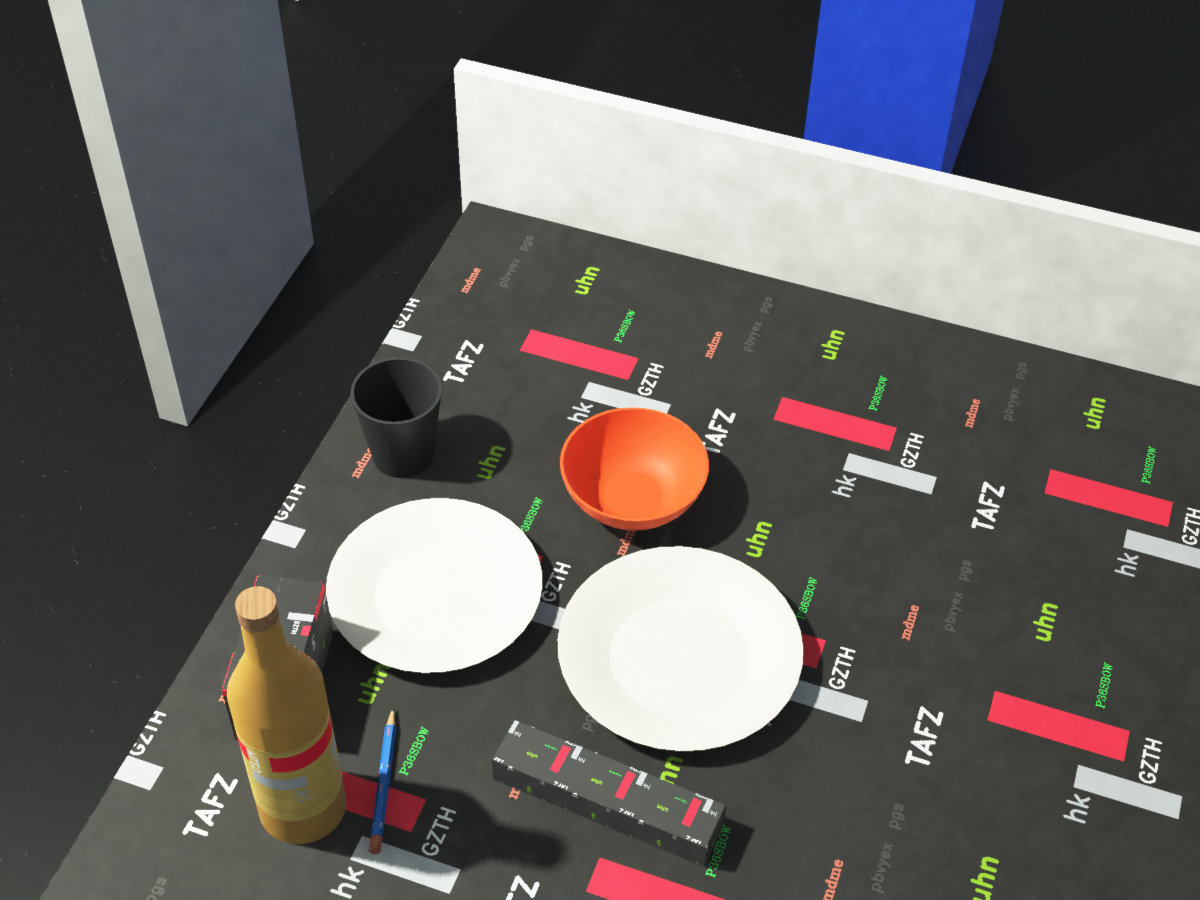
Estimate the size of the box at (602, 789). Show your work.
Actual span ≈ 20.5 cm
Edge pixels: (499, 747), (717, 837)
Apparent span = √((717 - 499)² + (837 - 747)²) = 236 px
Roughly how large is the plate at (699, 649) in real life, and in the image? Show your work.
Actual span ≈ 22.5 cm
Edge pixels: (558, 649), (802, 649)
Apparent span = 802 - 558 = 244 px
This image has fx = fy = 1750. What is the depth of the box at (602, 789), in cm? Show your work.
Distance from the camera = focal length × actual span / apparent span = 1750 × 20.5 / 236 = 152.0 cm
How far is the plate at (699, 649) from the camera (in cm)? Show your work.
Distance from the camera = focal length × actual span / apparent span = 1750 × 22.5 / 244 = 161.4 cm
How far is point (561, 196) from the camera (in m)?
1.988
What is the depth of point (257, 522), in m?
2.883
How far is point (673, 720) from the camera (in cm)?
157.9
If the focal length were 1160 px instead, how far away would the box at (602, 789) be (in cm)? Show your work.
Distance from the camera = focal length × actual span / apparent span = 1160 × 20.5 / 236 = 100.8 cm
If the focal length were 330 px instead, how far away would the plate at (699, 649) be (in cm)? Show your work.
Distance from the camera = focal length × actual span / apparent span = 330 × 22.5 / 244 = 30.4 cm
